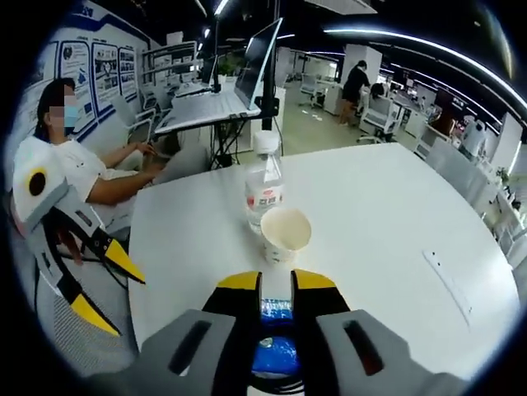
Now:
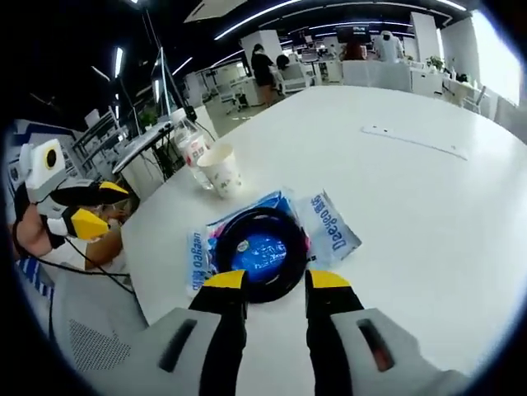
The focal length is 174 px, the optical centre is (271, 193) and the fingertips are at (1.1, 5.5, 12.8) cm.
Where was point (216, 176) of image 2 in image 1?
[275, 253]
